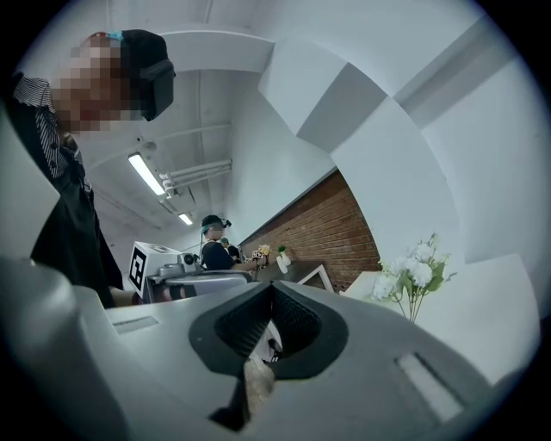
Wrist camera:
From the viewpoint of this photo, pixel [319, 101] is 38 cm away.
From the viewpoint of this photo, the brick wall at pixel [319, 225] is 108 cm away.
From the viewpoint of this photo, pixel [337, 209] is 87 cm away.
